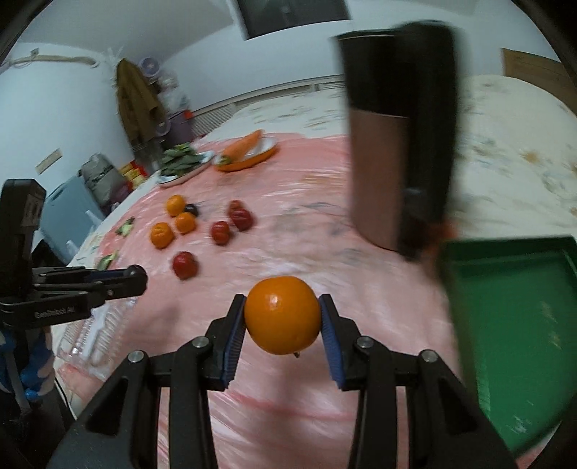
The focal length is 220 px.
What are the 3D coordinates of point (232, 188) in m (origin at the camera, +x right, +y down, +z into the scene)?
(-0.095, -0.104, 0.411)

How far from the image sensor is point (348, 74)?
0.156 metres

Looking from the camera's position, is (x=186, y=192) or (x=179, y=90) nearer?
(x=186, y=192)

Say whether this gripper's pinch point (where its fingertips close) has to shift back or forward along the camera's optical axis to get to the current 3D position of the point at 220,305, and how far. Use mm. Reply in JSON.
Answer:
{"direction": "forward", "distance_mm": 86}

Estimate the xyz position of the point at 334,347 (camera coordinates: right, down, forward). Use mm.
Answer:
(20, 41, 78)

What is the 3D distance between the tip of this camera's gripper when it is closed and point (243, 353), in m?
0.077

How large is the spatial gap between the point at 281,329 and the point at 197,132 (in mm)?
2545

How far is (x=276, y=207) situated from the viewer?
1.071ft

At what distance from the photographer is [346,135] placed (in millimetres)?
476

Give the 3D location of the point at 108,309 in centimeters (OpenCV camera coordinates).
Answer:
(-28.0, 10.7, 26.3)

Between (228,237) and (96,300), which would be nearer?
(96,300)

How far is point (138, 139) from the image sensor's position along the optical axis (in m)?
1.501

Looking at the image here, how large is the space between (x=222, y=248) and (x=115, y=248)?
0.934 feet

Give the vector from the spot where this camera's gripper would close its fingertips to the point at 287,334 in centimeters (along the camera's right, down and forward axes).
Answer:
(0.1, 0.4, -3.8)

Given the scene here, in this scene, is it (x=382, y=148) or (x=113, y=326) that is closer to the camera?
(x=382, y=148)

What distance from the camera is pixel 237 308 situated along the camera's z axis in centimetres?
10.2

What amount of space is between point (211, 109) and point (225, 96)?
21.7 centimetres

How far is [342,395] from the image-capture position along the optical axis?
0.124m

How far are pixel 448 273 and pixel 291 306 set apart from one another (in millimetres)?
166

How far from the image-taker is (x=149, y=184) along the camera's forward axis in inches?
25.22

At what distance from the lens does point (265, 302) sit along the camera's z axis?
0.097 m

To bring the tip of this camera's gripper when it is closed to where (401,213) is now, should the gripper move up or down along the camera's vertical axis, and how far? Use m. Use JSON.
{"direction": "up", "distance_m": 0.066}

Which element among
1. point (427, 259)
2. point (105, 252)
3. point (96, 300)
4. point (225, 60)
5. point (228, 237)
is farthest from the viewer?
point (225, 60)

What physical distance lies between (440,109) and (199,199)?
419 mm

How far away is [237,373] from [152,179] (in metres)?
0.757

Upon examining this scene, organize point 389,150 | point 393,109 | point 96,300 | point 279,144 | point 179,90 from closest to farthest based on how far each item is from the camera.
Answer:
1. point 96,300
2. point 393,109
3. point 389,150
4. point 279,144
5. point 179,90

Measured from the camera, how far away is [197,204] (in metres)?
0.406
